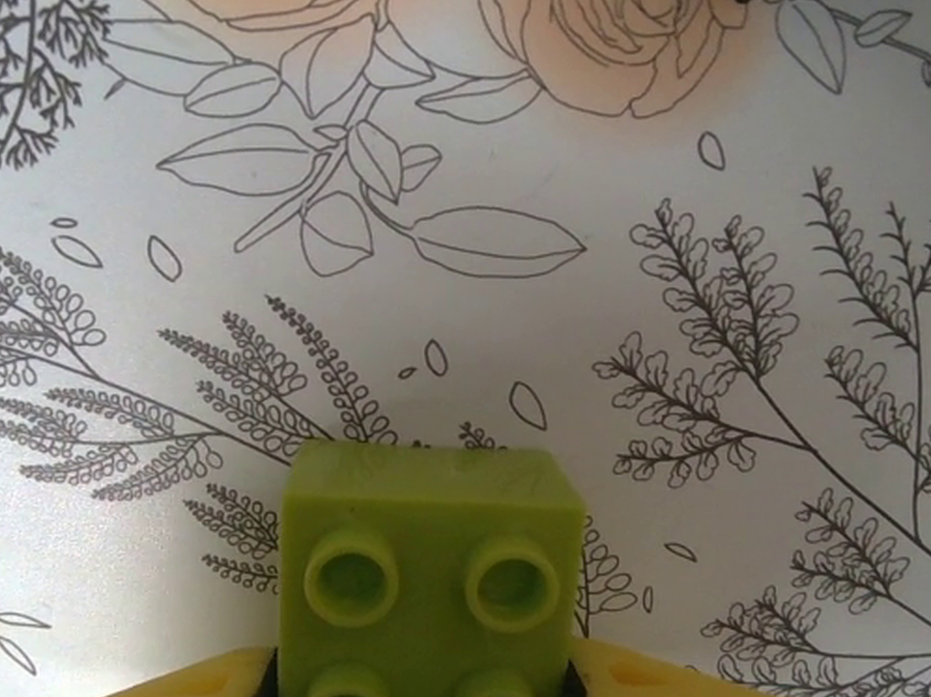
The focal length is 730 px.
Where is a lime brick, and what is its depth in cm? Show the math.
Location: (421, 514)
Endpoints: (280, 644), (571, 651)
Apparent size = √((571 − 280)² + (651 − 644)²) = 291 px
Real size ≈ 3.2 cm
Distance = focal length × real size ÷ apparent size = 730 × 3.2 ÷ 291 = 8.0 cm
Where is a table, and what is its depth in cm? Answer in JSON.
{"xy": [30, 382], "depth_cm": 9.0}
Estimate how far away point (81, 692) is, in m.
0.100
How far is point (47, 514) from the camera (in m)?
0.094
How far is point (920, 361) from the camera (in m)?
0.092
